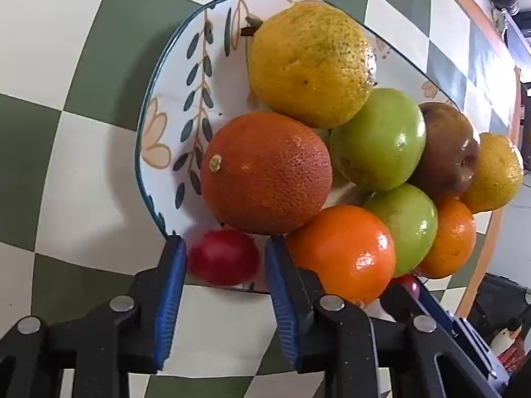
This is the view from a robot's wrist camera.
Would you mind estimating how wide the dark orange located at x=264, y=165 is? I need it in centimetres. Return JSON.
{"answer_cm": 5.3}
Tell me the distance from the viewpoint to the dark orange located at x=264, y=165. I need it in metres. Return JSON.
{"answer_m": 0.114}
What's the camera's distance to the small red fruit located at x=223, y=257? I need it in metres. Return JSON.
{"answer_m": 0.134}
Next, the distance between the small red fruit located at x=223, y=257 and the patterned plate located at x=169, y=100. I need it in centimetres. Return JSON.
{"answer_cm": 7.3}
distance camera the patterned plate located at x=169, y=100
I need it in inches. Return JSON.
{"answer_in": 5.3}
